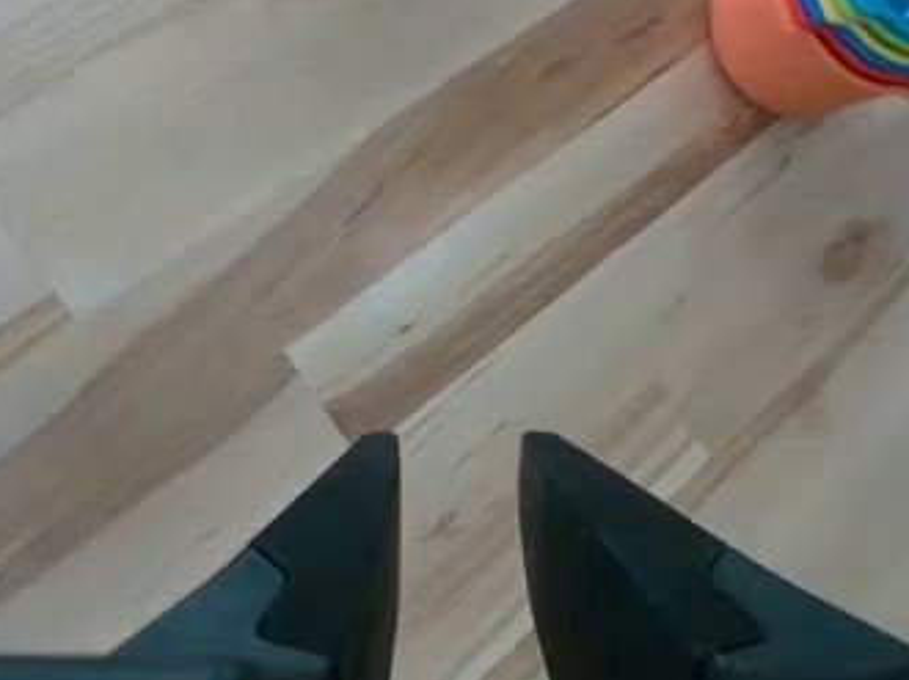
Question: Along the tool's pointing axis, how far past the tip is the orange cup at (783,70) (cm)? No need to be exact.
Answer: About 25 cm along the axis.

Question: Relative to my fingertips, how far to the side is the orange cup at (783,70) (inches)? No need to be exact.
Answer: Roughly 5 in right.

